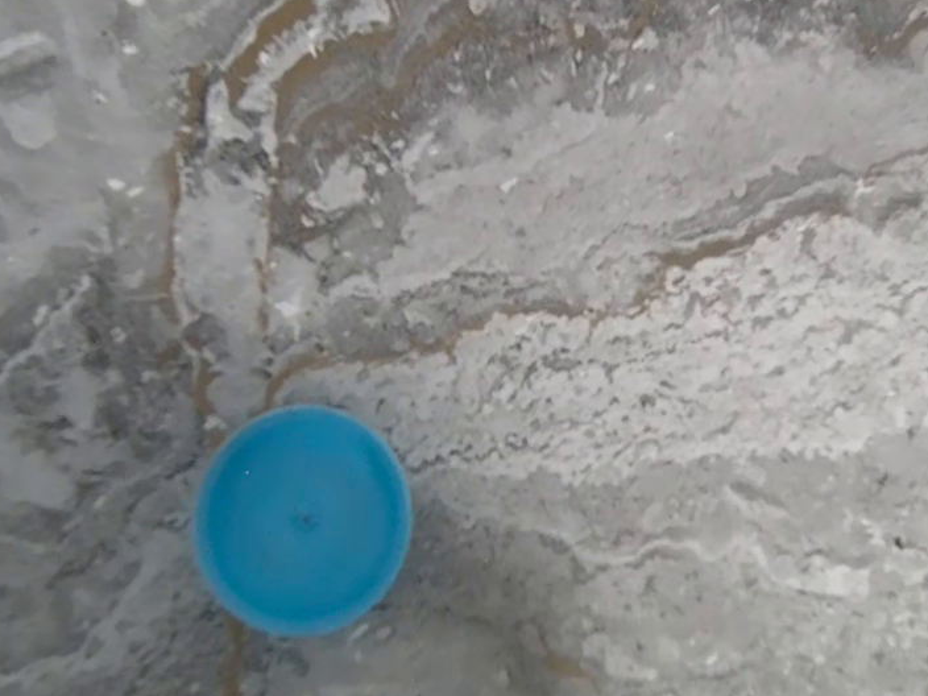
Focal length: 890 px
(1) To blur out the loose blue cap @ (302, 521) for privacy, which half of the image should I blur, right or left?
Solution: Left.
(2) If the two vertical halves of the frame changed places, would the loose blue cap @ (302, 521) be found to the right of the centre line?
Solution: Yes.
